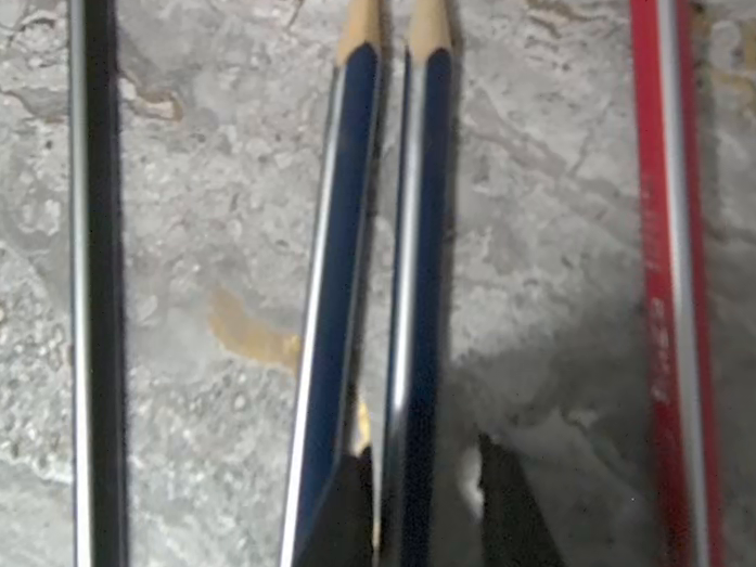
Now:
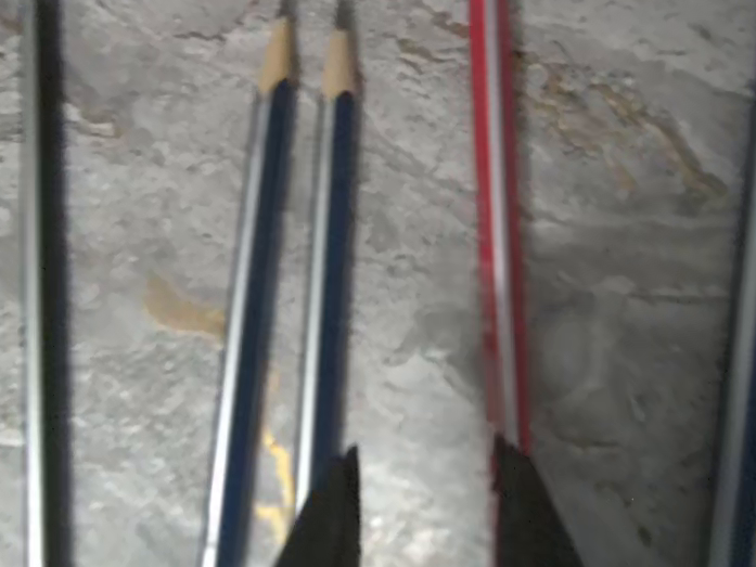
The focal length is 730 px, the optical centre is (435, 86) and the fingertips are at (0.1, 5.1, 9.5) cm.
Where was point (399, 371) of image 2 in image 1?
[531, 435]
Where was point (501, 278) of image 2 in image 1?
[677, 315]
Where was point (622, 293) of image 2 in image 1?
out of view
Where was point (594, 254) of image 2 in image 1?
out of view
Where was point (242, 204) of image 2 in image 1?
[319, 202]
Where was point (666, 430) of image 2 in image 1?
out of view
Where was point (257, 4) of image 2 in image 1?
out of view
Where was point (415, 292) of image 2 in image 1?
[553, 330]
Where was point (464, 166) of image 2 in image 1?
[620, 161]
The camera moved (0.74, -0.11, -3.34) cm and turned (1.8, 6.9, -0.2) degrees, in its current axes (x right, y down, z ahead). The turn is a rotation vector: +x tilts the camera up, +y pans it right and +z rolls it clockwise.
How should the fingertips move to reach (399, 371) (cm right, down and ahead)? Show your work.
In image 1: (531, 435)
Lens distortion: small
Without the rotation = (531, 435) rotated by (-1.8, -6.9, 0.2) degrees = (442, 461)
Disparity in y = 461 - 371 = 90 px
Pixels from centre = 461 - 86 = 375 px
Depth = (focal length × move down - pixels from centre × move ahead) / disparity = (730 × (-0.11) - 375 × (-3.34)) / 90 = (-80.3 - (-1252.5)) / 90 = 1172.2 / 90 = 13.0 cm
Right of the camera ≈ -0.6 cm
Down from the camera ≈ 4.7 cm
Offset = (right, down, depth) - fingertips = (-0.6, 4.7, 13.0) - (0.1, 5.1, 9.5) = (-0.7, -0.4, 3.5) cm
Between the fingers? no
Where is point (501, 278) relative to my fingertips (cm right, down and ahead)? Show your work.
In image 1: (677, 315)
Lens distortion: small
Without the rotation = (677, 315) rotated by (-1.8, -6.9, 0.2) degrees = (584, 333)
Disparity in x = 584 - 501 = 83 px
Pixels from centre = 584 - 435 = 149 px
Depth = (focal length × move right - pixels from centre × move ahead) / disparity = (730 × 0.74 - 149 × (-3.34)) / 83 = (540.2 - (-497.66)) / 83 = 1037.86 / 83 = 12.5 cm
Right of the camera ≈ 1.1 cm
Down from the camera ≈ 3.1 cm
Offset = (right, down, depth) - fingertips = (1.1, 3.1, 12.5) - (0.1, 5.1, 9.5) = (1.0, -2.0, 3.0) cm
Between the fingers? no
